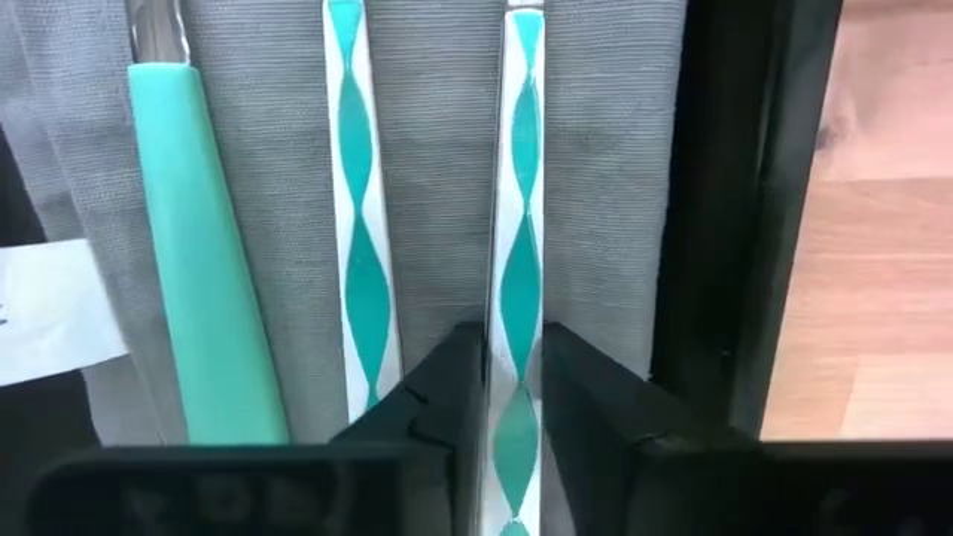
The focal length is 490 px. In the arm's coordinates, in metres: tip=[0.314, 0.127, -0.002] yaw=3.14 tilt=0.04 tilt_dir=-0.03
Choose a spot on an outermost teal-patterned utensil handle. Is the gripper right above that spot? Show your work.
Outermost teal-patterned utensil handle: at (518, 224)
Going straight down, the gripper lands at: (519, 349)
Gap right in the image ≈ -0.001 m
Gap up in the image ≈ 0.029 m
Image right, in the arm's axes = (cos(yaw), sin(yaw)) = (cos(3.14), sin(3.14)) = (-1.000, 0.002)
Image up, in the arm's axes = (-sin(yaw), cos(yaw)) = (-0.002, -1.000)
Move = gap right × image right + gap up × image up = -0.001 × (-1.000, 0.002) + 0.029 × (-0.002, -1.000) = (0.001, -0.029) m
Goal = tip + move = (0.314, 0.127) + (0.001, -0.029) = (0.315, 0.098) m
Length of the move = √(0.001² + (-0.029)²) = 0.029 m
Lined up (within 0.02 m)? 0.029 ≥ 0.02, so no
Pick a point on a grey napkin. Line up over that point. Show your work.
Grey napkin: at (268, 149)
Going straight down, the gripper lands at: (519, 349)
Gap right in the image ≈ -0.051 m
Gap up in the image ≈ 0.043 m
Image right, in the arm's axes = (cos(yaw), sin(yaw)) = (cos(3.14), sin(3.14)) = (-1.000, 0.002)
Image up, in the arm's axes = (-sin(yaw), cos(yaw)) = (-0.002, -1.000)
Move = gap right × image right + gap up × image up = -0.051 × (-1.000, 0.002) + 0.043 × (-0.002, -1.000) = (0.051, -0.043) m
Goal = tip + move = (0.314, 0.127) + (0.051, -0.043) = (0.365, 0.084) m
Length of the move = √(0.051² + (-0.043)²) = 0.067 m
Already lined up (within 0.02 m)? 0.067 ≥ 0.02, so no
